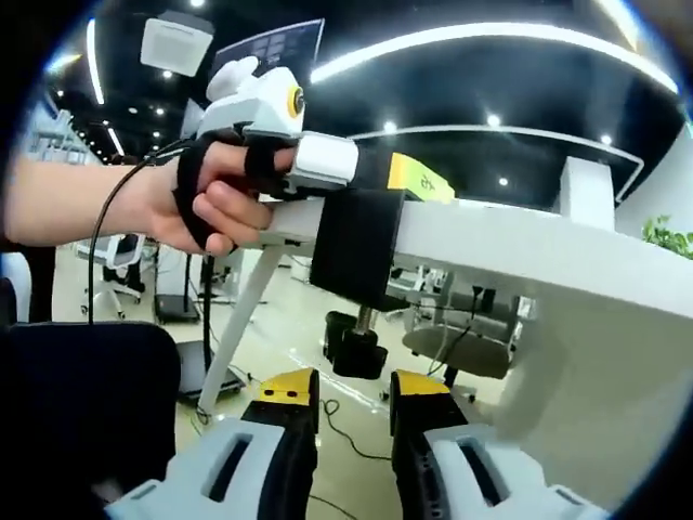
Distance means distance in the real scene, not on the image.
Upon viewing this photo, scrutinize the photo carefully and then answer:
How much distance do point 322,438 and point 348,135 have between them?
4.259 metres

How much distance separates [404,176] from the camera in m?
0.119

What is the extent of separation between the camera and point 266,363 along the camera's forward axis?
120.6cm

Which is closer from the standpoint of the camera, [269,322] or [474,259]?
[474,259]

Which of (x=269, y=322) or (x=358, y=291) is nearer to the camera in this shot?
(x=358, y=291)

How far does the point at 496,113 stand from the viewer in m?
2.152

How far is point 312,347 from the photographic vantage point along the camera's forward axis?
1.613 m

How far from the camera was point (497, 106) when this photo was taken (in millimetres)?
2040

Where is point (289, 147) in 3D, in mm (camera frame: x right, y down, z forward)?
(-39, -65, 116)

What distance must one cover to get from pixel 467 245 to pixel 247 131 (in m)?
0.131

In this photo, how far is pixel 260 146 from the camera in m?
0.113

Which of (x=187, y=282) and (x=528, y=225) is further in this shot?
(x=187, y=282)

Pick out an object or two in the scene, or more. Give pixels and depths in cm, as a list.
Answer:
- black knob (358, 356): 12.6 cm
- white desk (520, 255): 7.1 cm
- slanted white leg (244, 324): 63.5 cm
- black fixture (358, 247): 10.7 cm

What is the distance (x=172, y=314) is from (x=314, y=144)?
182.3cm

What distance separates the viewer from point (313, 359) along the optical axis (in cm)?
142.2

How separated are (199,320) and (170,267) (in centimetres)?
59.3

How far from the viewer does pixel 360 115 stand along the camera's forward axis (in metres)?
3.115

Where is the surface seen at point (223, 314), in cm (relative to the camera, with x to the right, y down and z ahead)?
(-117.8, 47.2, 172.7)
